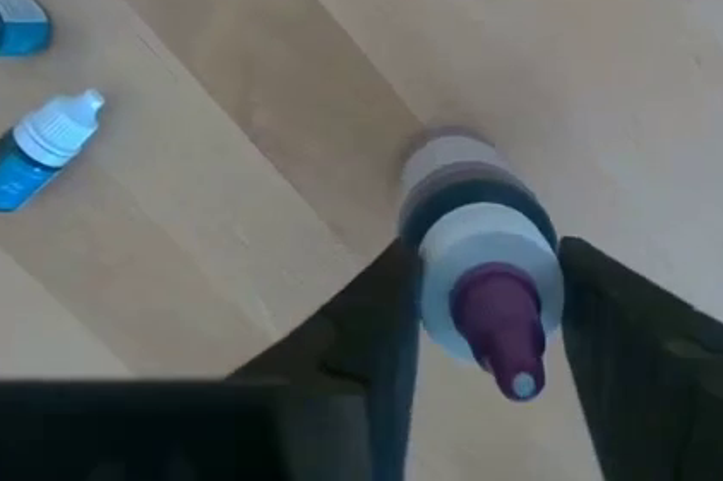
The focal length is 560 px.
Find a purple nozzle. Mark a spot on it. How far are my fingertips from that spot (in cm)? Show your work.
Where the fingertips would meet: pixel (480, 267), depth ≈ 10.9 cm
Purple nozzle: pixel (499, 331), depth ≈ 8.3 cm
Ahead = object depth - fingertip depth = 8.3 - 10.9 = -2.6 cm
Right of the fingertips ≈ 0.0 cm
Down from the fingertips ≈ 0.5 cm
Total distance = √(ahead² + right² + down²) = √((-2.6)² + 0.0² + 0.5²) = 2.6 cm
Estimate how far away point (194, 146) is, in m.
0.180
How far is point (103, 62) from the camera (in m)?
0.172
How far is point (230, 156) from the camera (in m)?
0.182
